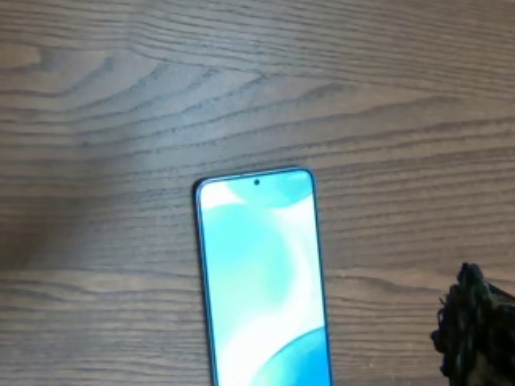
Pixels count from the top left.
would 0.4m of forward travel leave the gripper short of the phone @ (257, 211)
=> nope
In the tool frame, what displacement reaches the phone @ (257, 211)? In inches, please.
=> 1.2in right, 4.5in down, 7.2in forward
